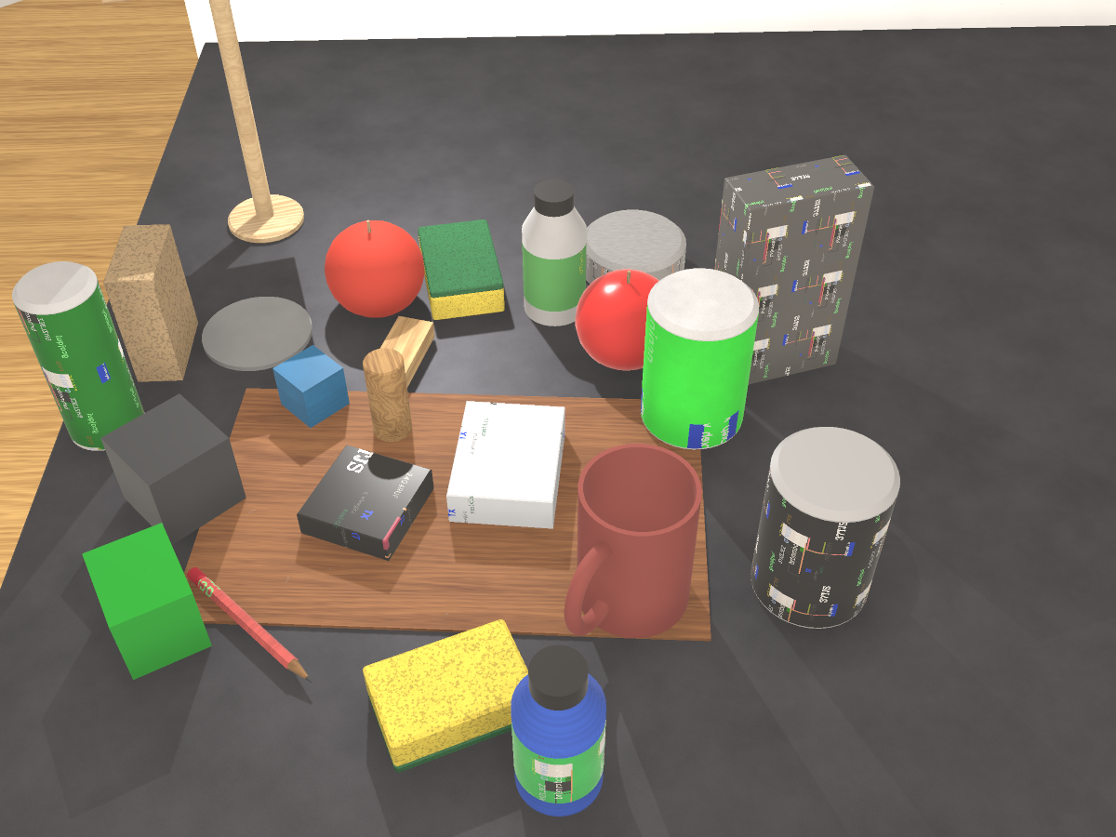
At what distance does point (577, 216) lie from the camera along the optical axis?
2.918ft

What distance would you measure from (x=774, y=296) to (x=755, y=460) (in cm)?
11.7

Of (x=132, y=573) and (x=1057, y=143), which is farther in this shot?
(x=1057, y=143)

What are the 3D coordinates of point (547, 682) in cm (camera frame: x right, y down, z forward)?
(-0.5, 13.0, 58.5)

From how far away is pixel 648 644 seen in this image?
72.5 centimetres

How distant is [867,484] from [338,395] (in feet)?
1.274

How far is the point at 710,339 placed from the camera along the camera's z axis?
761 millimetres

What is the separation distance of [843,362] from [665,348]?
195mm

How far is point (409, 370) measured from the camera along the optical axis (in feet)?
2.896

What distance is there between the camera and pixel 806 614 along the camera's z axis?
2.361 ft

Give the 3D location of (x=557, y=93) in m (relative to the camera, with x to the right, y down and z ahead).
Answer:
(0.000, -0.328, 1.194)

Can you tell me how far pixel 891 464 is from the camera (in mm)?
681

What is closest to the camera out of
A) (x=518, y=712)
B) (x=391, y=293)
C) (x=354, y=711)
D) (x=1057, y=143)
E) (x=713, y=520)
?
(x=518, y=712)

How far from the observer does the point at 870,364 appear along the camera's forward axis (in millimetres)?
905

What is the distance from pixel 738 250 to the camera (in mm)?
803

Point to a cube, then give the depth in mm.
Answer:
(175, 467), 748 mm

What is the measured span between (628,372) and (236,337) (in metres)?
0.307

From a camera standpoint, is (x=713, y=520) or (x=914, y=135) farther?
(x=914, y=135)
